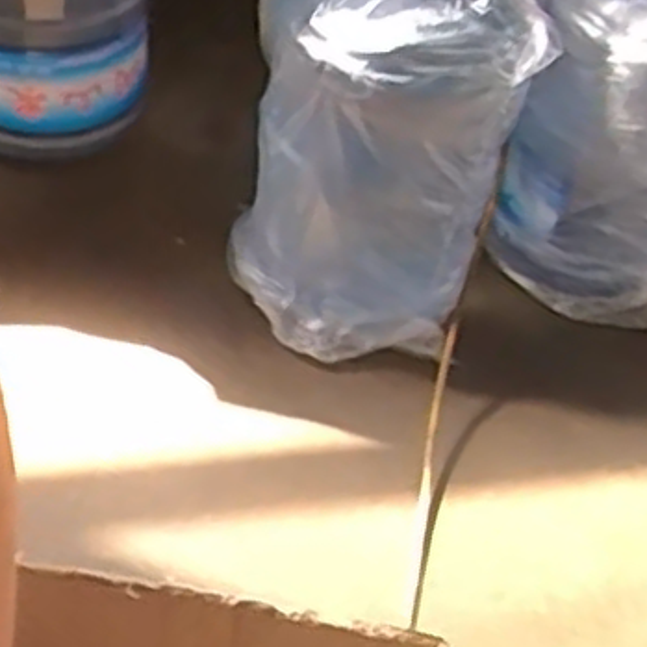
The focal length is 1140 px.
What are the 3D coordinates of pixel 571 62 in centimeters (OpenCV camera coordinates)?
(24.8, -26.1, 112.5)

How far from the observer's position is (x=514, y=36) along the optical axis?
1.018 meters

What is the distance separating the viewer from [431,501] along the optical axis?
3.696ft

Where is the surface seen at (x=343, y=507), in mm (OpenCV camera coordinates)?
(20, 179, 1126)

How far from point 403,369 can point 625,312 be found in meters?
0.281

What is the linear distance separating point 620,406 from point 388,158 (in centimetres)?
38.9

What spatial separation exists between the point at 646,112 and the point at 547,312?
0.285m

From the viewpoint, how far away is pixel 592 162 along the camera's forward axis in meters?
1.155

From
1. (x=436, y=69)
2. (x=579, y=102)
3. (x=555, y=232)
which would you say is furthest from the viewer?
(x=555, y=232)

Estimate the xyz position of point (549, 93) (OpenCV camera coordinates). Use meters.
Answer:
(0.234, -0.238, 1.170)

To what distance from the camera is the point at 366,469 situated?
1.155 metres

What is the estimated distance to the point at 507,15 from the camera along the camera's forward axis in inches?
39.61

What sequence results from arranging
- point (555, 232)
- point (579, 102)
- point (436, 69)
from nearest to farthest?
point (436, 69), point (579, 102), point (555, 232)

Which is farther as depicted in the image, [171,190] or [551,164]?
[171,190]

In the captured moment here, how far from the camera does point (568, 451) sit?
1217 millimetres

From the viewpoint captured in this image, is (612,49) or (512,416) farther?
(512,416)

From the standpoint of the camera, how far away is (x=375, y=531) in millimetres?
1110

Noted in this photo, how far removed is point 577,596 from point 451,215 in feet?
1.267

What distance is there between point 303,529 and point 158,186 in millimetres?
481

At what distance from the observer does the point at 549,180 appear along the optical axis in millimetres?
1221

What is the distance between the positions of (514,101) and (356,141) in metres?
0.155

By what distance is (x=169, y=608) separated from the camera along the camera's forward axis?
488 millimetres
